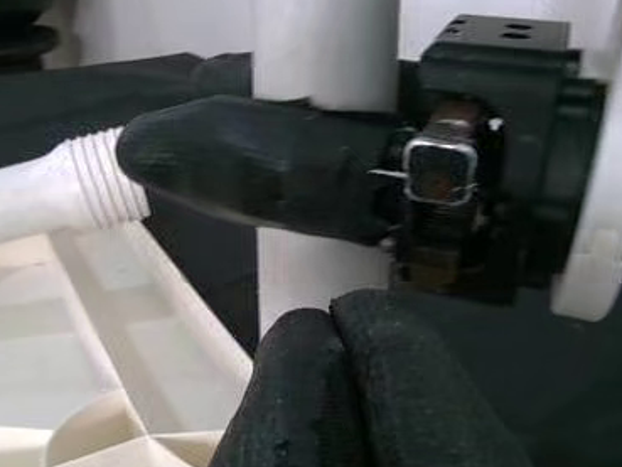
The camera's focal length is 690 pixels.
### depth from camera for the spot at pixel <516, 101>
A rough figure will do. Answer in a sentence.
The spot at pixel <516, 101> sits about 124 millimetres away.

### does the spot at pixel <464, 73> exceed 60 millimetres in distance from the camera
yes

### Give the depth of the spot at pixel <444, 273> relative to the camera. A rough figure will do. Answer in a sentence.
It's roughly 134 millimetres from the lens.

### Estimate the distance between the camera and the spot at pixel <290, 457>. A rough figure will do. Tell me briefly.
Approximately 62 millimetres.

### Quick check: how far is the spot at pixel <385, 277> from the spot at pixel <579, 221>? A rough figure will do. Answer in a sentence.
The distance is about 54 millimetres.

### For the spot at pixel <385, 277> and the spot at pixel <447, 456>, how much farther from the camera is the first? A rough figure will do. Tell me briefly.
107 millimetres farther.

### Compute the depth of the spot at pixel <579, 221> in camera coordinates. A rough figure will do. Tell me briefly.
Somewhere near 125 millimetres.

